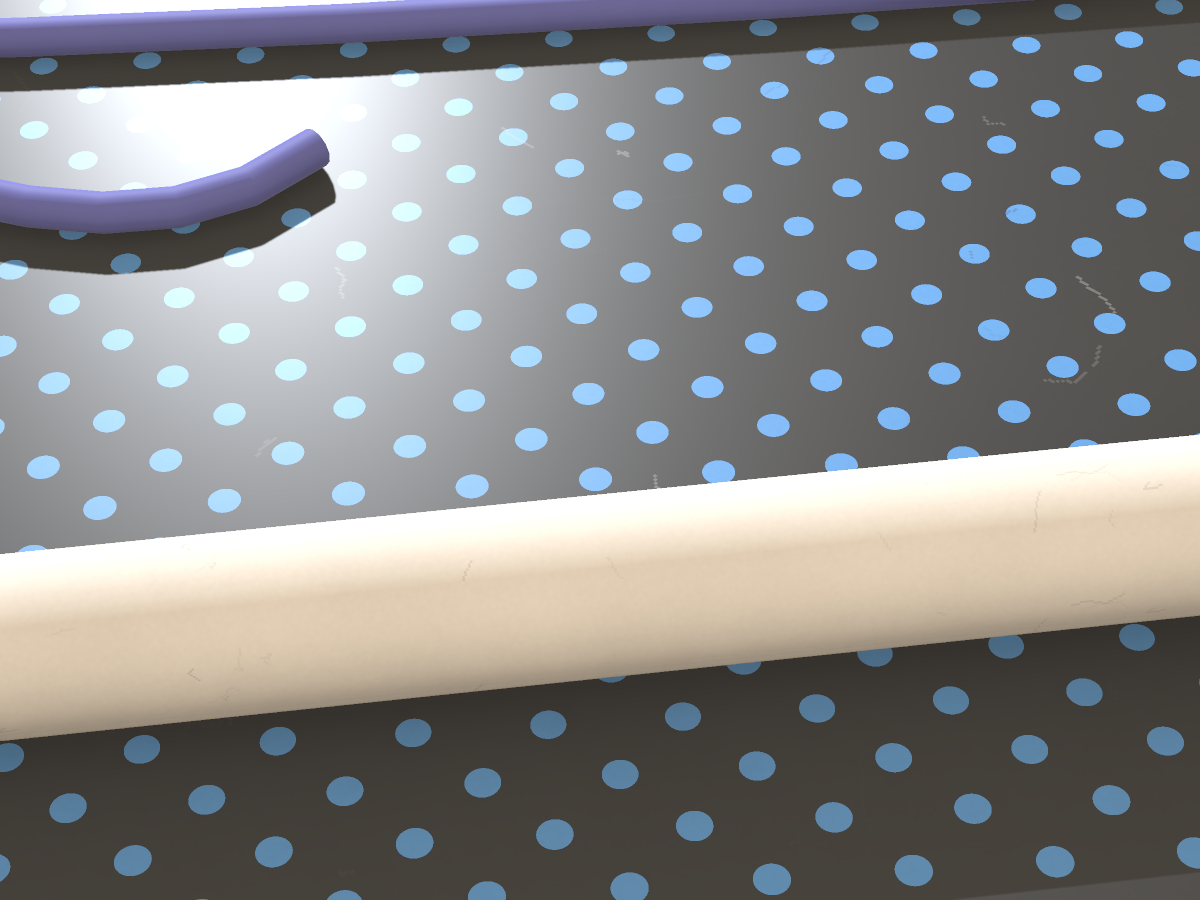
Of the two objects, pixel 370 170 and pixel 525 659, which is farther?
pixel 370 170

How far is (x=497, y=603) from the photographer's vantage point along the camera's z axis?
1.091 feet

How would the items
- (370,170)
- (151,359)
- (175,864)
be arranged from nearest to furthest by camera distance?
(175,864), (151,359), (370,170)

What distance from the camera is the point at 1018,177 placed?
16.76 inches

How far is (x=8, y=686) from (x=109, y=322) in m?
0.091

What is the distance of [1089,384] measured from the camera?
0.390 metres

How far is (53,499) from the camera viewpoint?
0.378 metres

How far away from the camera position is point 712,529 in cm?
33.6

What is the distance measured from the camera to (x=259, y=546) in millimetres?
336

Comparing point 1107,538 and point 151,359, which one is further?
point 151,359

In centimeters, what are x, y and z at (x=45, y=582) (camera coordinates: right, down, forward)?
(-7.2, 1.7, 33.2)

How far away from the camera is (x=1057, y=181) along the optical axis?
425 mm

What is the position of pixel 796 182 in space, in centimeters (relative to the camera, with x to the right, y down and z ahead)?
(3.3, -4.4, 42.6)

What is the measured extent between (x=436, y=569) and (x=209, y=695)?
0.034m

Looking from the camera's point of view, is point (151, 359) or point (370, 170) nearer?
point (151, 359)

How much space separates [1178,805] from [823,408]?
0.086m

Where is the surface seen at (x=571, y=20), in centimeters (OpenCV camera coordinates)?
(-0.5, -7.6, 45.3)

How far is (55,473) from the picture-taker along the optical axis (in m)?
0.382

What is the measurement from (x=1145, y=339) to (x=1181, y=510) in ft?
0.210

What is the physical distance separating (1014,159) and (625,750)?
140 millimetres

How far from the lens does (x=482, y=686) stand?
340 millimetres

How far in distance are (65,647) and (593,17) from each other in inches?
6.86

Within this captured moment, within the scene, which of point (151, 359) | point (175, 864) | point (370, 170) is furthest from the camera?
point (370, 170)
